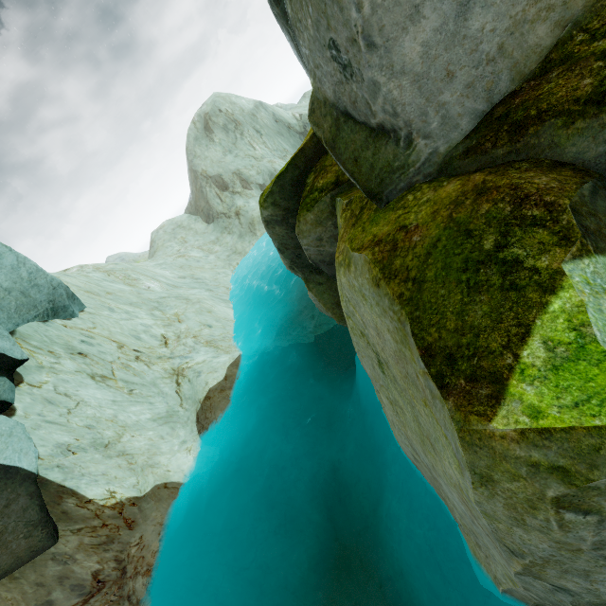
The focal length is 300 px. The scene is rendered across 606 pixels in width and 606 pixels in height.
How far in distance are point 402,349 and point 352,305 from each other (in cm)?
172

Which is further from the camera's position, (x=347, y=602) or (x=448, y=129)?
(x=347, y=602)

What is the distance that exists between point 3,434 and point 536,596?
16.7 meters

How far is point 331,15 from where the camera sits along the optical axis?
125 inches

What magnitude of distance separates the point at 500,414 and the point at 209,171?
127 ft

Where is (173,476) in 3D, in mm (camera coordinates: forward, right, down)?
(13352, -5695, 7656)

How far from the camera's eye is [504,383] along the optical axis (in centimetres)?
245

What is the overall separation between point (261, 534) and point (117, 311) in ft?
47.7

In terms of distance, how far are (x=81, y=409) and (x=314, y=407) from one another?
1087 centimetres

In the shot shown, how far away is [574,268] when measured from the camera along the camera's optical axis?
234 cm

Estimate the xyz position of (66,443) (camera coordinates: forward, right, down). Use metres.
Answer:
(12.91, -10.07, 5.99)

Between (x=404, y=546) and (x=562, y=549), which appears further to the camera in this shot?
(x=404, y=546)

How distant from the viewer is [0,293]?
1368 cm

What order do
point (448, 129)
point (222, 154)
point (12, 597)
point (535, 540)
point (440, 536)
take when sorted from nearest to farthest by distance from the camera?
point (535, 540), point (448, 129), point (440, 536), point (12, 597), point (222, 154)

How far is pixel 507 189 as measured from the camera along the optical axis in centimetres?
274

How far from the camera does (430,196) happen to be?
11.2 feet

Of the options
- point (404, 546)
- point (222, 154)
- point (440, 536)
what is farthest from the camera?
point (222, 154)

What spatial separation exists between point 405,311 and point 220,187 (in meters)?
35.9

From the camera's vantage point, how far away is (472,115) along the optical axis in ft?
10.8

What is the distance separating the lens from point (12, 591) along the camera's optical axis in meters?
9.75

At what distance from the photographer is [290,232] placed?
9031mm

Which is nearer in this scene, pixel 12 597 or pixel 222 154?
pixel 12 597

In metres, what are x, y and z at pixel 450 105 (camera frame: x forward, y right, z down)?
(3.27, 1.59, -2.13)
